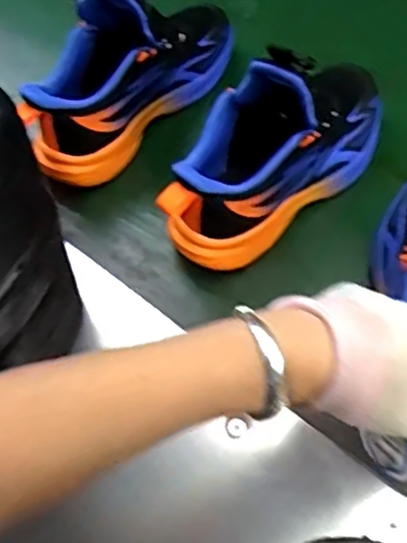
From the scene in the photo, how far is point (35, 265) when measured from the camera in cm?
42.4

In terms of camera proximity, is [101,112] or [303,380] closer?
[303,380]

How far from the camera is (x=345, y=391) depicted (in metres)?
0.338

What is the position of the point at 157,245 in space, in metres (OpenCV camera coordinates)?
(-0.039, -0.022, 0.574)

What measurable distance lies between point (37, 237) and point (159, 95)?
0.828 feet

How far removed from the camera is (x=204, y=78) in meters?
0.656

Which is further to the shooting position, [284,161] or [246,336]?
[284,161]

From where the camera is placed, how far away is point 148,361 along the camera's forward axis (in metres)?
0.313

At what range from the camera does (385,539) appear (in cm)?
42.0

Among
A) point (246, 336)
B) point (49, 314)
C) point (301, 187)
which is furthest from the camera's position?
point (301, 187)

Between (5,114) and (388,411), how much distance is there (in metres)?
0.265

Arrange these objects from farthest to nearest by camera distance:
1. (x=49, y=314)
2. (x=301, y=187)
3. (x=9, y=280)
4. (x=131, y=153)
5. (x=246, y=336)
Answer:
(x=131, y=153) > (x=301, y=187) > (x=49, y=314) > (x=9, y=280) > (x=246, y=336)

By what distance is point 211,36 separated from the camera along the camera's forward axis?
0.643 m

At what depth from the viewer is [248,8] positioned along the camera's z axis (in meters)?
0.735

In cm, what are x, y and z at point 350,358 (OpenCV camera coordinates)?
(7.3, 4.3, 33.4)

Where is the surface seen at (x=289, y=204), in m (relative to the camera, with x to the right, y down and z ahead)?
(0.072, -0.056, 0.548)

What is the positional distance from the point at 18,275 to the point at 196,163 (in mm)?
172

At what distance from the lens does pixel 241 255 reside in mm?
544

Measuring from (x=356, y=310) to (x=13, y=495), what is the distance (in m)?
0.188

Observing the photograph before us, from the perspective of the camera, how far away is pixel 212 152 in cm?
52.1

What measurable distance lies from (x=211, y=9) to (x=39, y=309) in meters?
0.394

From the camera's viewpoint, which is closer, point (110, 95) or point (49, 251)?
point (49, 251)

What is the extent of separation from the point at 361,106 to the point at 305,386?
341 mm
